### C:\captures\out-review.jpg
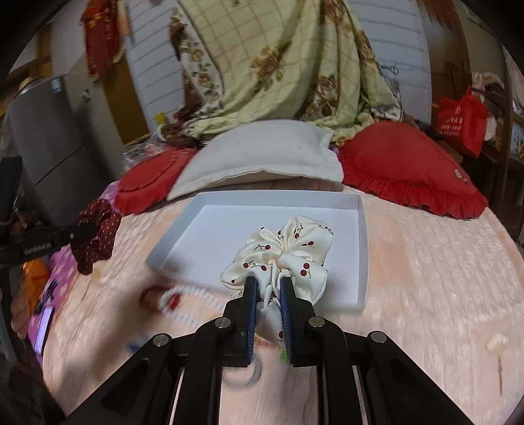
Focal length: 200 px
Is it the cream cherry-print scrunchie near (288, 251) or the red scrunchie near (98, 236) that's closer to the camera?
The cream cherry-print scrunchie is nearer.
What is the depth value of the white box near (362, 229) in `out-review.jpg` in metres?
0.284 meters or so.
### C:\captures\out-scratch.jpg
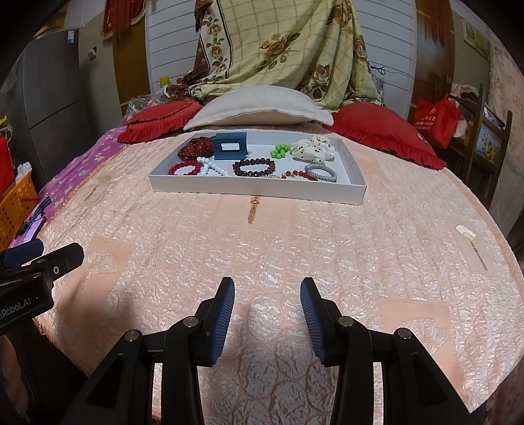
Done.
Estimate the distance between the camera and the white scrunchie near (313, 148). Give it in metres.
About 0.337 meters.
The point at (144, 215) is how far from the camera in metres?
It's about 0.258 meters away.
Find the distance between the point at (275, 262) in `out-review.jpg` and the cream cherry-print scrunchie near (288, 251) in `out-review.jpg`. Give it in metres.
Estimated: 0.014 meters.
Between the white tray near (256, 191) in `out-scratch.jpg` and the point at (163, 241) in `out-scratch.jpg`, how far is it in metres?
They're about 0.142 meters apart.
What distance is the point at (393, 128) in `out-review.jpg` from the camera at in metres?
It's about 0.396 meters away.
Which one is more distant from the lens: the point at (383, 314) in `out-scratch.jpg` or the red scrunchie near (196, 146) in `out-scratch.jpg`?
The more distant is the red scrunchie near (196, 146) in `out-scratch.jpg`.
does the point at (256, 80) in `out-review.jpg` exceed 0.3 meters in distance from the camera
yes
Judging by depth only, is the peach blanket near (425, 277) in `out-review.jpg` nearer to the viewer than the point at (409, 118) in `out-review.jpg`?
yes
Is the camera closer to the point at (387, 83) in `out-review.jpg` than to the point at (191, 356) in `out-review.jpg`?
no
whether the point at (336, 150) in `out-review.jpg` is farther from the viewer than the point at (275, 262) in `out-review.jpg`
yes
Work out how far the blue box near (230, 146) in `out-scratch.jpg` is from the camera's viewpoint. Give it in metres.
Close to 0.372 meters.
